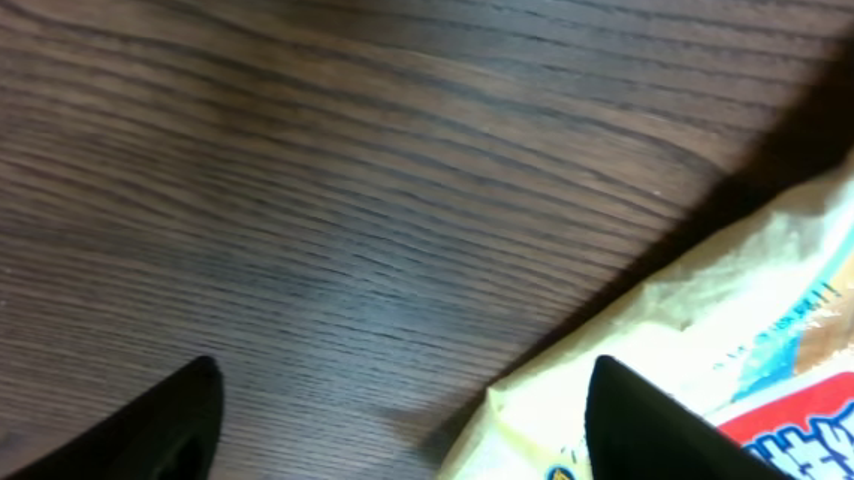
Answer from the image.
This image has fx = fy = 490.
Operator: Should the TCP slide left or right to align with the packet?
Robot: right
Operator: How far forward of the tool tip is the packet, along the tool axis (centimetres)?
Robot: approximately 3.5 cm
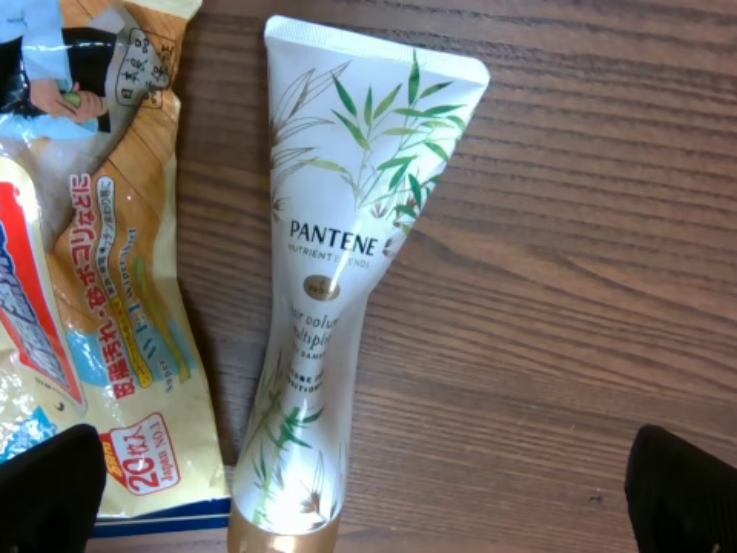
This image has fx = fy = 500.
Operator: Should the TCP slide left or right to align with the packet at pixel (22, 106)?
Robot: left
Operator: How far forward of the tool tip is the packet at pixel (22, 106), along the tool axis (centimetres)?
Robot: approximately 7.5 cm
